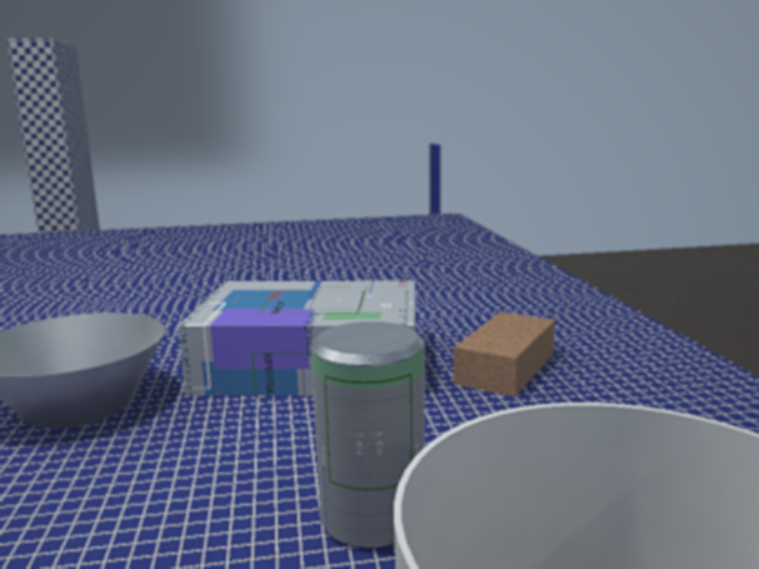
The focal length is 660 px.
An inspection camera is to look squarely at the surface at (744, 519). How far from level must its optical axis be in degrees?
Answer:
3
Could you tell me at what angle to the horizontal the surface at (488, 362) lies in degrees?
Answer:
89
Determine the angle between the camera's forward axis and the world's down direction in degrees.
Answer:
75
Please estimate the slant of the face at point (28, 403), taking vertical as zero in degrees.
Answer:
31
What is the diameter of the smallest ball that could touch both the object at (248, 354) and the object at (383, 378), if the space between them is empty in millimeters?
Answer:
148
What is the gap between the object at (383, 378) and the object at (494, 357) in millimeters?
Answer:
181
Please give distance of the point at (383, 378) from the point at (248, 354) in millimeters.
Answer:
260
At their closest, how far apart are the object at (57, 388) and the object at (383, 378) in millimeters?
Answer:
204
